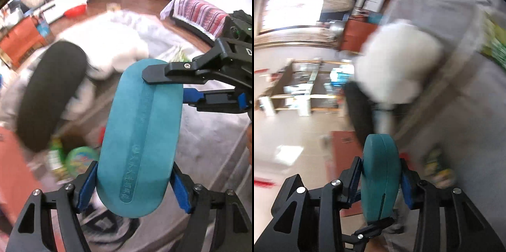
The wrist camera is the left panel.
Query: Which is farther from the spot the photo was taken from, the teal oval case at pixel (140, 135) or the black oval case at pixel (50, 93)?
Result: black oval case
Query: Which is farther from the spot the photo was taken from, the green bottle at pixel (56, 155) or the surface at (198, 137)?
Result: surface at (198, 137)
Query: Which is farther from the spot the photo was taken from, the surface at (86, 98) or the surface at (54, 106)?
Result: surface at (86, 98)
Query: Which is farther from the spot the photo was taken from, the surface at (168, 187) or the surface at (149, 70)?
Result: surface at (168, 187)
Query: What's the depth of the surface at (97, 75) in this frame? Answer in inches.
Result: 7.5
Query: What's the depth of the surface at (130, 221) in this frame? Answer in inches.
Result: 7.3
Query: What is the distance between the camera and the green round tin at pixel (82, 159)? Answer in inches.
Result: 7.4
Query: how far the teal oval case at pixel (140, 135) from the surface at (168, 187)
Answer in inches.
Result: 6.6
